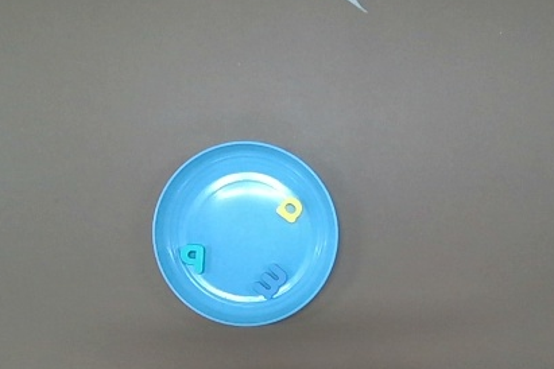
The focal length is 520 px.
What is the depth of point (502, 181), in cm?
57.3
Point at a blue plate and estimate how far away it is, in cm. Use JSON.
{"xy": [245, 217], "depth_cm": 57.4}
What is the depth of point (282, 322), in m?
0.59
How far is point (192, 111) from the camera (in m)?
0.57
